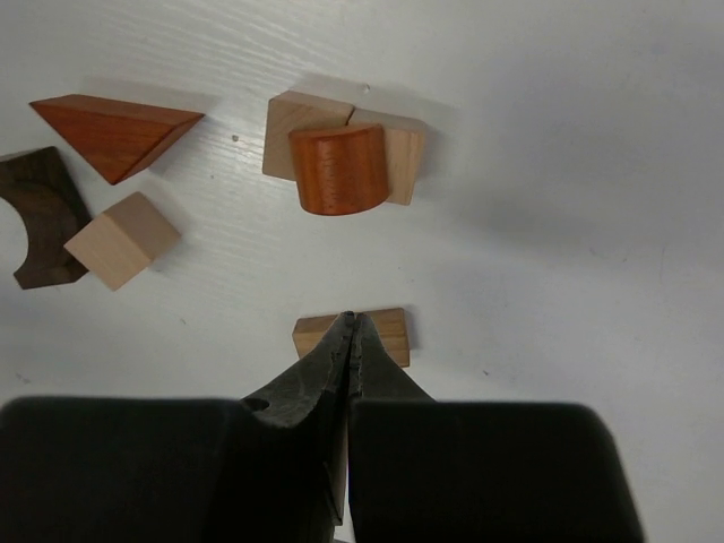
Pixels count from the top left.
Looking at the tan bar and the tan cube, the camera sits closer to the tan cube.
Taking its longest dimension, the tan cube measures about 42 mm.
The real-world width of the tan cube is close to 30 mm.
The dark brown arch has a depth from the camera of 216 mm.
